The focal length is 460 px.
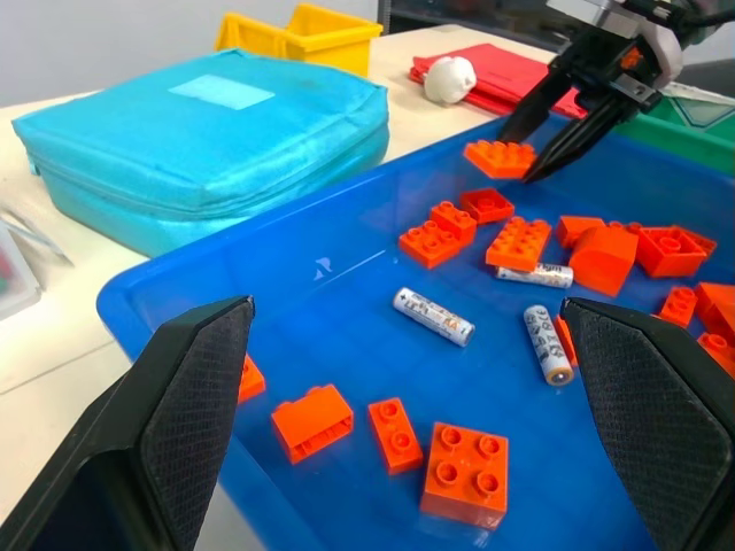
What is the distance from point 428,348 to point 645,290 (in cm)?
15.4

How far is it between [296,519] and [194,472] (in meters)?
0.060

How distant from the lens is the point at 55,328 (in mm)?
251

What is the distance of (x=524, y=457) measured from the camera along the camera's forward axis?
198 millimetres

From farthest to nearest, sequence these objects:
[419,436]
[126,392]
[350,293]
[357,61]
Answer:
[357,61] → [350,293] → [419,436] → [126,392]

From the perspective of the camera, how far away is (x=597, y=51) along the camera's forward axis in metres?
0.281

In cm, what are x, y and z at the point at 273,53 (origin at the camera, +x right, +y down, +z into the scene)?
(-10.0, -24.3, 48.1)

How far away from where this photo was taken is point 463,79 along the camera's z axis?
520 mm

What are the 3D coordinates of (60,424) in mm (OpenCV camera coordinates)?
(-142, 68, 207)

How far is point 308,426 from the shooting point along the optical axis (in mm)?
189

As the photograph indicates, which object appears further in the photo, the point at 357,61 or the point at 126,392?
the point at 357,61

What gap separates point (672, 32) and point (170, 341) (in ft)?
1.058

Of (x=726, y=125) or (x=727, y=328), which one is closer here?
(x=727, y=328)

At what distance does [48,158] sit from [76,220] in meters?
0.051

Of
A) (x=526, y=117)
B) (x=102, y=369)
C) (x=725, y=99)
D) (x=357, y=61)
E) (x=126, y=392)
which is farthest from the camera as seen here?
(x=357, y=61)

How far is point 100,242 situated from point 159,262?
0.148m

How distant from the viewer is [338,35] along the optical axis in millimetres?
487

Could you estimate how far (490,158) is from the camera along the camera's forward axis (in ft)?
0.940

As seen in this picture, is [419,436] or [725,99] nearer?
[419,436]

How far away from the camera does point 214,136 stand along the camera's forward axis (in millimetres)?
278

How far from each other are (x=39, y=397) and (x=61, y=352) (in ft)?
0.091

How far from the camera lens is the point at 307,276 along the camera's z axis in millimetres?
265

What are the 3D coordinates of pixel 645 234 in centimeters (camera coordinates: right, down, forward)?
(18.7, -3.0, 29.9)
